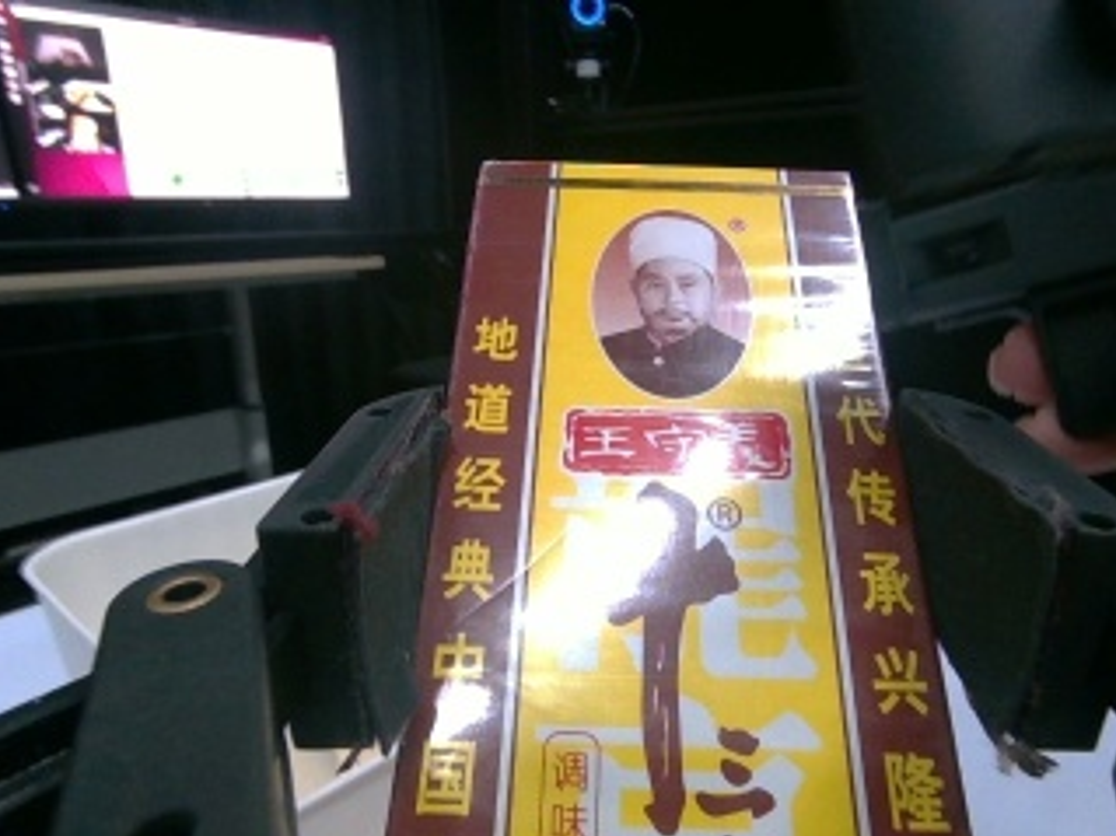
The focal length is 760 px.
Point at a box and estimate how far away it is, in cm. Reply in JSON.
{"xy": [683, 676], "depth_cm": 7.4}
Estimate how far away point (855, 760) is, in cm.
7.1
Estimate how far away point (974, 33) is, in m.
0.073
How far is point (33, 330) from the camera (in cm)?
159.3
